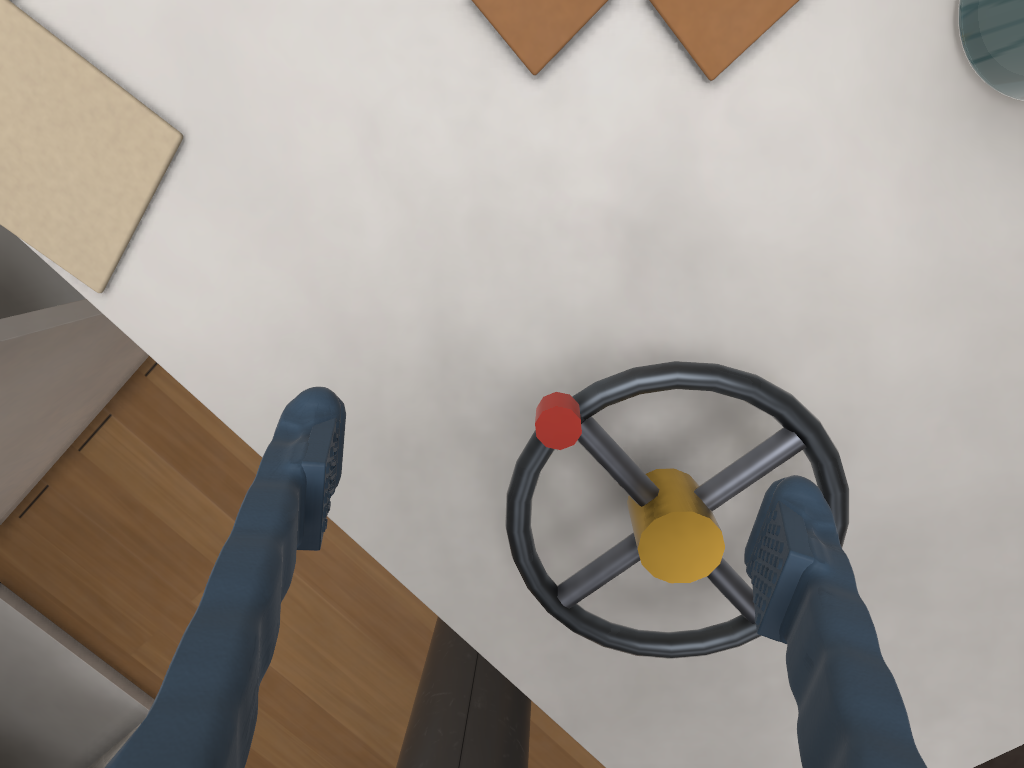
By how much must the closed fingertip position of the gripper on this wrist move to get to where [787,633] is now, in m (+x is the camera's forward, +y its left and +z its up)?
(-0.039, -0.054, -0.031)

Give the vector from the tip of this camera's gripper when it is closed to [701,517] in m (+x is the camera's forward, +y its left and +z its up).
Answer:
(0.059, -0.067, -0.027)

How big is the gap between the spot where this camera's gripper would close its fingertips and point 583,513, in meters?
0.165

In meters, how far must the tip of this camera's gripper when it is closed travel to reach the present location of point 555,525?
0.169

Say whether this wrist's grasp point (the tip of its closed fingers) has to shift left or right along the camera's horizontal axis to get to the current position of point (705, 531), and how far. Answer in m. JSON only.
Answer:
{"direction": "right", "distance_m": 0.069}

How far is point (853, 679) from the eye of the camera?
99 mm

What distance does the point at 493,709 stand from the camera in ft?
2.139

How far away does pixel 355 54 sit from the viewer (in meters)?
0.261

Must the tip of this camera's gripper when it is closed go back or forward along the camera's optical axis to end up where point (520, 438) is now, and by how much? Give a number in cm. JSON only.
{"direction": "forward", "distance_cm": 14.3}

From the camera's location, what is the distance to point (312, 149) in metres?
0.275

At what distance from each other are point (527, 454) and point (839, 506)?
0.135 m

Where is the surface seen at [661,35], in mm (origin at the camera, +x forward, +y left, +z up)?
(249, -66, 153)

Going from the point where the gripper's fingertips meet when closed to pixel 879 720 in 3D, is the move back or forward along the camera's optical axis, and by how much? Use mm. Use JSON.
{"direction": "back", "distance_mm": 81}

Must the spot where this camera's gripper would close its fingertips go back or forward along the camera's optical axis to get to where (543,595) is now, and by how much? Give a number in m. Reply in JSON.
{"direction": "forward", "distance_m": 0.094}

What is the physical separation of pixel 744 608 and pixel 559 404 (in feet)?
0.462

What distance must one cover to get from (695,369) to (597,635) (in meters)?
0.139

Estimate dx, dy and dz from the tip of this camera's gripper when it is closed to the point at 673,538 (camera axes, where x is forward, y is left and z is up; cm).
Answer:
(6.3, -5.6, -3.6)

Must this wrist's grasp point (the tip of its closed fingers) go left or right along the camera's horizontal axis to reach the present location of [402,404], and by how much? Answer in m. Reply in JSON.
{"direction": "left", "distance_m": 0.072}

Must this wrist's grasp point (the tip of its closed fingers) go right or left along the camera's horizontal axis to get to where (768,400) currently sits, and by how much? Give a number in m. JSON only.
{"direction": "right", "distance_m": 0.092}

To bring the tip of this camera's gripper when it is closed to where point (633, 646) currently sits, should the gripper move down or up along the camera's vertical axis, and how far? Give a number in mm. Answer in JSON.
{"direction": "down", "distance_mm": 99}
